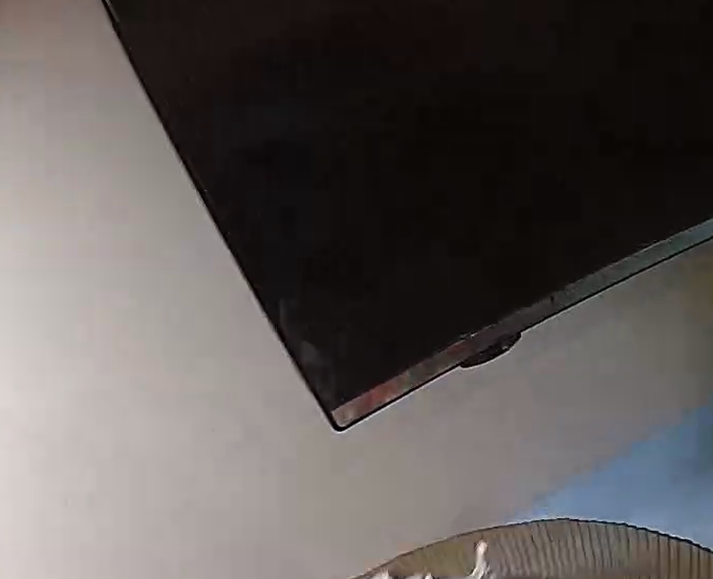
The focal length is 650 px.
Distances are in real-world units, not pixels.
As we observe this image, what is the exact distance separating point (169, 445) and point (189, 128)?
184mm

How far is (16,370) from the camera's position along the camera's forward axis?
0.295 metres

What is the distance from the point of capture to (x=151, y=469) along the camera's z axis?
1.044 feet

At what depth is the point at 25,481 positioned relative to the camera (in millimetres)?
305

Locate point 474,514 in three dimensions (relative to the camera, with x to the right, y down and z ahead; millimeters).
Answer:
(69, 132, 360)

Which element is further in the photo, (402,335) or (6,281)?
(6,281)

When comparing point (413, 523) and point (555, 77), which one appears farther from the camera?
point (413, 523)

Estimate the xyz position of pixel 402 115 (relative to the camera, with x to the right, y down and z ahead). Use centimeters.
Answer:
(1.2, -5.6, 20.1)

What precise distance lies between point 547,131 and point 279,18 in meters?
0.094

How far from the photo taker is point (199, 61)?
0.188 meters

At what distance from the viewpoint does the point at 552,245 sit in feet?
0.711

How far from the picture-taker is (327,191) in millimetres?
203

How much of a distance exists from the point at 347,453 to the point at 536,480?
0.119 metres

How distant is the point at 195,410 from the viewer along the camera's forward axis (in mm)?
318

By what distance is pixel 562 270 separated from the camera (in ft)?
0.718

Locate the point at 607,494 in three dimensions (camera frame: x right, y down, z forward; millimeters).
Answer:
(148, 118, 346)

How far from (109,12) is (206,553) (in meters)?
0.277

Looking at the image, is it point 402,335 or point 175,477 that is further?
point 175,477

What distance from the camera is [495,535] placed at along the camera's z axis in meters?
0.255

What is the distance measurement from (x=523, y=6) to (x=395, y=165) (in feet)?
0.227

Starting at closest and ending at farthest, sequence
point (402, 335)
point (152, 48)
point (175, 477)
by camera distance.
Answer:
1. point (152, 48)
2. point (402, 335)
3. point (175, 477)

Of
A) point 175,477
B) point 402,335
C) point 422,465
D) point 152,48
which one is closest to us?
point 152,48

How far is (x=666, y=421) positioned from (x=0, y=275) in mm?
394
